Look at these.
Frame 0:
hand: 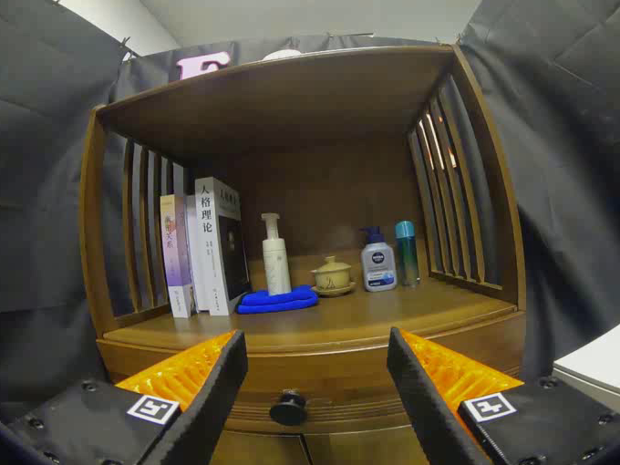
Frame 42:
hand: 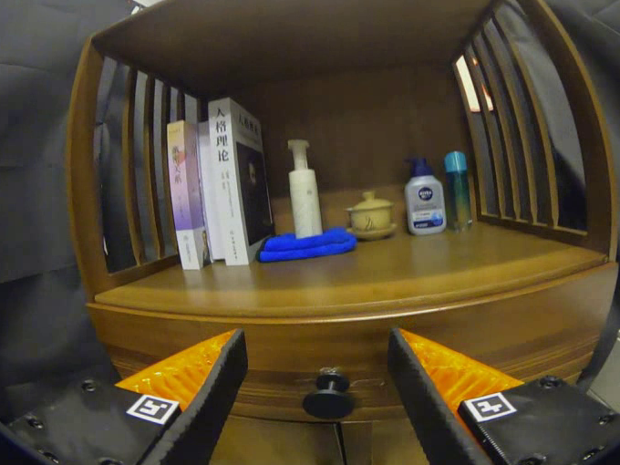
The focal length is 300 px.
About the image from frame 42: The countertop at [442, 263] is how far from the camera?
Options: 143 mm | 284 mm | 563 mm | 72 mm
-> 284 mm
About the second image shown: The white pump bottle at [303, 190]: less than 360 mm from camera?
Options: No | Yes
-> No
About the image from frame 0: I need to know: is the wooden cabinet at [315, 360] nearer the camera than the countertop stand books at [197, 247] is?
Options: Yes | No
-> Yes
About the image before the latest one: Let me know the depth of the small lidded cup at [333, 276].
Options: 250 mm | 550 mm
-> 550 mm
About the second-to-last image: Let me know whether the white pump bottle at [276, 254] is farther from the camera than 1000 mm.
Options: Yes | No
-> No
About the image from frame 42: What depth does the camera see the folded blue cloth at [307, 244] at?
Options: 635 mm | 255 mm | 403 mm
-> 403 mm
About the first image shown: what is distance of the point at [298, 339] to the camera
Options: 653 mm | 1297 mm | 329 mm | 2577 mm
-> 329 mm
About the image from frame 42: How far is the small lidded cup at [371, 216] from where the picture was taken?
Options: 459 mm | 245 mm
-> 459 mm
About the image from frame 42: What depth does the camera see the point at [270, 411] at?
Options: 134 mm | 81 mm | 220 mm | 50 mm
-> 220 mm
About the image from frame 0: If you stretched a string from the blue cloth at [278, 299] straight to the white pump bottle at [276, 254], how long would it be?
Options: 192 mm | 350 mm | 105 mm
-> 105 mm
